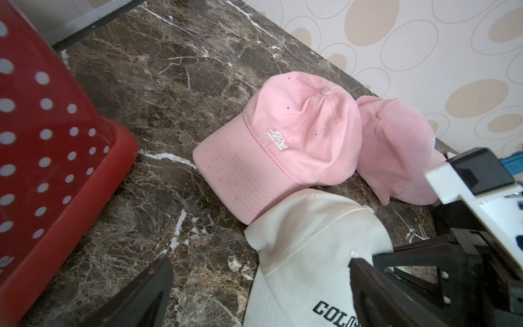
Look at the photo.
Which is the more faraway one, the cream-white cap lettered COLORADO or the tagged cap at (287, 147)?
Answer:
the tagged cap
